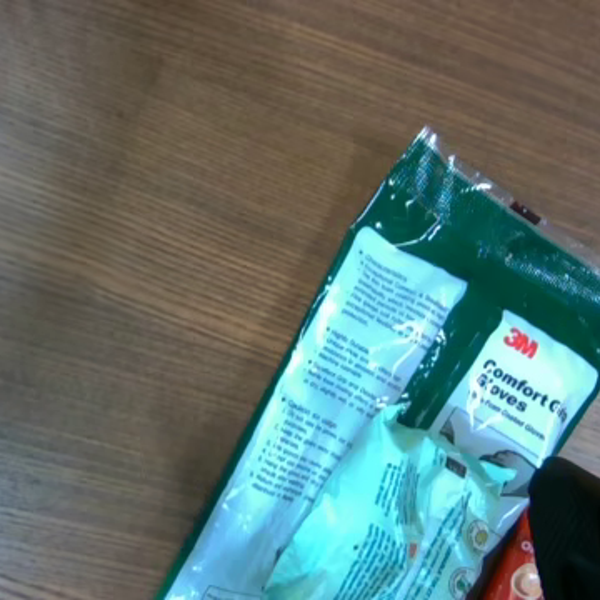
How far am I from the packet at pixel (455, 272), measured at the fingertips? 6.5 inches
